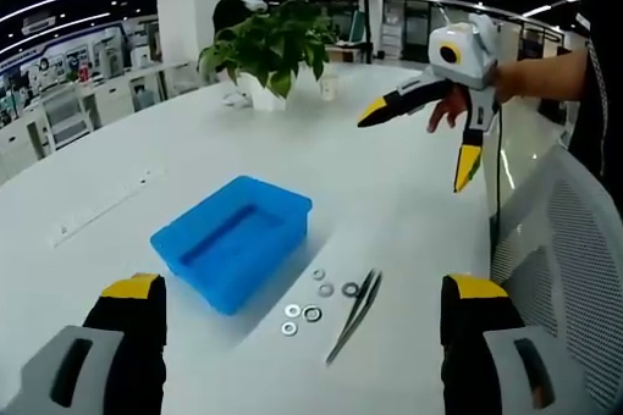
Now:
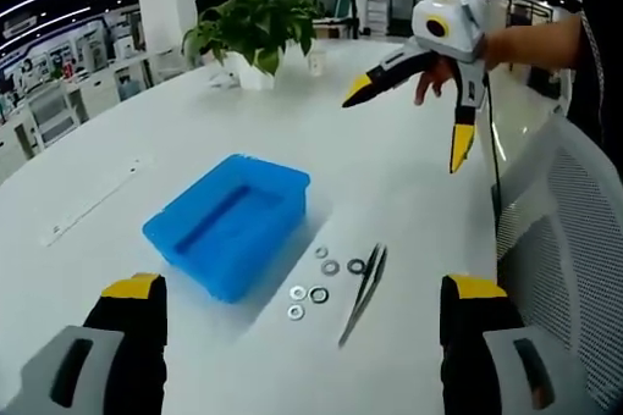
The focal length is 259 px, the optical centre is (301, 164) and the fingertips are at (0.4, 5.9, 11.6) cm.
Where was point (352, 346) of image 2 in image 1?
[341, 363]
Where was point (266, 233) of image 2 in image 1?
[267, 253]
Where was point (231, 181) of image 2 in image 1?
[238, 200]
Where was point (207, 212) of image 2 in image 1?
[212, 229]
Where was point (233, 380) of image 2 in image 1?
[227, 386]
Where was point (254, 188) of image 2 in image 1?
[259, 208]
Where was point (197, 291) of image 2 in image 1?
[198, 301]
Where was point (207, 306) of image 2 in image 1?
[206, 316]
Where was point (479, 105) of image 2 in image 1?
[487, 128]
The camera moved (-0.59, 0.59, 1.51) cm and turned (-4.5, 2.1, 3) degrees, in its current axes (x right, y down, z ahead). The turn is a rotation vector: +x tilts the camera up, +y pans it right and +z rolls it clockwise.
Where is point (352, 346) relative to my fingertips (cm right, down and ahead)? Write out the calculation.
Match in image 1: (341, 363)
Lens distortion: too large to triangulate
Estimated depth ≈ 17.7 cm
Right of the camera ≈ 4.3 cm
Down from the camera ≈ 15.5 cm
Offset = (right, down, depth) - fingertips = (4.3, 15.5, 17.7) - (0.4, 5.9, 11.6) = (3.9, 9.6, 6.1) cm
If I closed now, would that point be between the fingertips? no
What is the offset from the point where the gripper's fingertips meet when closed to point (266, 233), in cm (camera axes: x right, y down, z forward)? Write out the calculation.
Match in image 1: (267, 253)
Lens distortion: small
Corrected for the turn = (267, 253) rotated by (4.5, -2.1, -3) degrees = (262, 233)
Disparity in x = 262 - 266 = -4 px, too small to triangulate
Estimated depth ≈ 24.2 cm
Right of the camera ≈ -3.4 cm
Down from the camera ≈ 6.7 cm
Offset = (right, down, depth) - fingertips = (-3.4, 6.7, 24.2) - (0.4, 5.9, 11.6) = (-3.8, 0.8, 12.6) cm
If I closed now, would that point be between the fingertips? no
